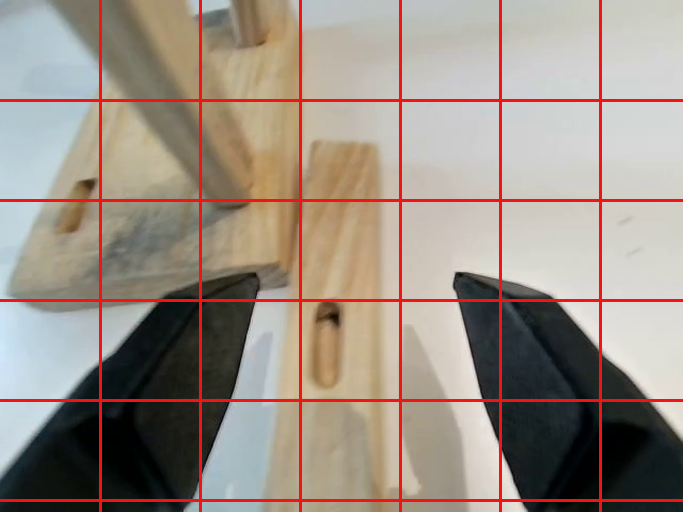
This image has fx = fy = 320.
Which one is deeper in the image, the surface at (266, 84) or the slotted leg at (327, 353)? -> the surface at (266, 84)
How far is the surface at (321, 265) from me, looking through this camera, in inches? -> 5.1 inches
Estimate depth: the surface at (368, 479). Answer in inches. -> 3.7 inches
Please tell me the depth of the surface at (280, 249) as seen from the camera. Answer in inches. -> 5.5 inches
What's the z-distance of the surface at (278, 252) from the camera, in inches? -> 5.4 inches
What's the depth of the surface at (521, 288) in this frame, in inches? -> 3.0 inches
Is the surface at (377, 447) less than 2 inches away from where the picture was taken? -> no
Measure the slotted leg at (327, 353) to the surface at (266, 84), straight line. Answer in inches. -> 6.4 inches
